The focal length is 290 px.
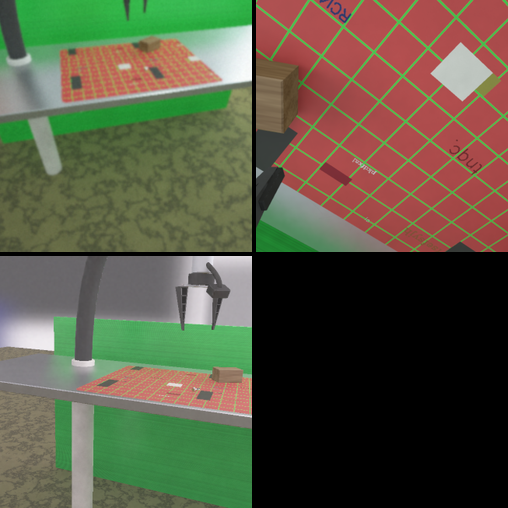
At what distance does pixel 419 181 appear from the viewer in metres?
0.337

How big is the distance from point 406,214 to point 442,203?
0.047m

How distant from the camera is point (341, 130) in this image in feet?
1.015

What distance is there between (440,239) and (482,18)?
0.281 meters

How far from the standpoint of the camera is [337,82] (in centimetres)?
28.3

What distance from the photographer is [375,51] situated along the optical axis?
10.47 inches

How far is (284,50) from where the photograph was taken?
0.271 m

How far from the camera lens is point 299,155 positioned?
0.330m

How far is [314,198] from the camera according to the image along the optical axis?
0.360 metres

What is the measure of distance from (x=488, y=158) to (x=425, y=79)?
0.389 feet

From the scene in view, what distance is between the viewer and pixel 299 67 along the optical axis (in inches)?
10.96

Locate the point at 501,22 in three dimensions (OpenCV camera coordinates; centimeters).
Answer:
(10.4, -9.0, 24.6)

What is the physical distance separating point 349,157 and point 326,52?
0.120m

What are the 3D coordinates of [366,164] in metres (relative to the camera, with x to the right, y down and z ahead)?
(-0.018, 0.044, 0.330)

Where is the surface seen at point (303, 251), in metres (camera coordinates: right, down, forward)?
(-0.153, 0.245, 0.568)

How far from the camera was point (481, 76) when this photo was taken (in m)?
0.271

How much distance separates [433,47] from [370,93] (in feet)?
0.247

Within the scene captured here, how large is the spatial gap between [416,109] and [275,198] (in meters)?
0.212
